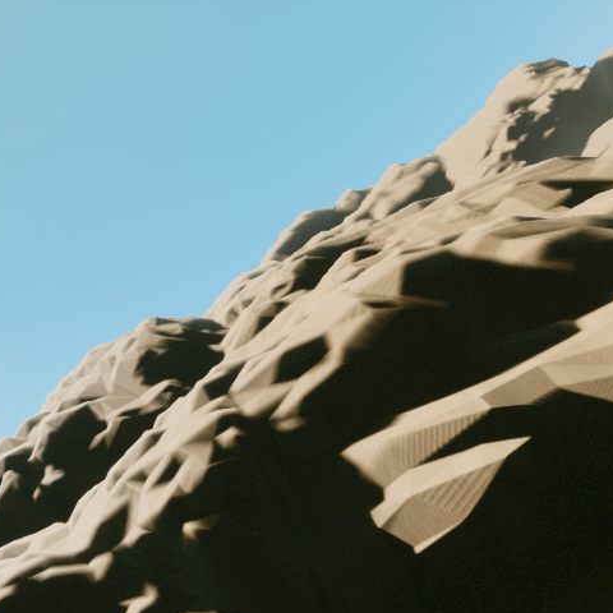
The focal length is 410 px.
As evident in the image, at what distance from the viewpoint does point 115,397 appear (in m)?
14.7

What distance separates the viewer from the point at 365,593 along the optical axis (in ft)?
16.3

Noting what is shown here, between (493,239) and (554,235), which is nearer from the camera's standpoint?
(554,235)

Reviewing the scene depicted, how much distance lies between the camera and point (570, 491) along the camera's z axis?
4142mm

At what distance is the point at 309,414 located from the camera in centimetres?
655

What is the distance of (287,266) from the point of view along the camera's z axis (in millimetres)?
15869

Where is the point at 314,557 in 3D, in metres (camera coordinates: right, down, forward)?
(0.12, 3.77, 5.79)

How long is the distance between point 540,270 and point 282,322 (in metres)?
8.14

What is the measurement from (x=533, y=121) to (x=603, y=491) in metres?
75.0

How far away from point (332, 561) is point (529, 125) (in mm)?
75357

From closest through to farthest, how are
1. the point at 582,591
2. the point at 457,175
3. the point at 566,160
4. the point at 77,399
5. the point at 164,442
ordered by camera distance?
1. the point at 582,591
2. the point at 164,442
3. the point at 566,160
4. the point at 77,399
5. the point at 457,175

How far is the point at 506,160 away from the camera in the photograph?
63.2 metres

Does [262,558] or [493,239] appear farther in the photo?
[493,239]

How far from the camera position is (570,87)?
2624 inches

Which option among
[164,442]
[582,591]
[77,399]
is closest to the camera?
[582,591]

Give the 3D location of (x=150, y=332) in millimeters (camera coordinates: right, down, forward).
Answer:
(-6892, 1256, 18012)

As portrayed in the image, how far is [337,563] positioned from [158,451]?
4006 millimetres

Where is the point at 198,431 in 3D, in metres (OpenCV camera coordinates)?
(-1.93, 2.25, 7.13)

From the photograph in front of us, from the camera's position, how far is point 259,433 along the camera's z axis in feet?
21.9

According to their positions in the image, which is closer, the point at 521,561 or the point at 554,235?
the point at 521,561

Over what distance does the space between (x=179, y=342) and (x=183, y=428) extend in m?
9.40

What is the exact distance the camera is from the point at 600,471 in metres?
4.06

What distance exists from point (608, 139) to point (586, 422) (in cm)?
6451
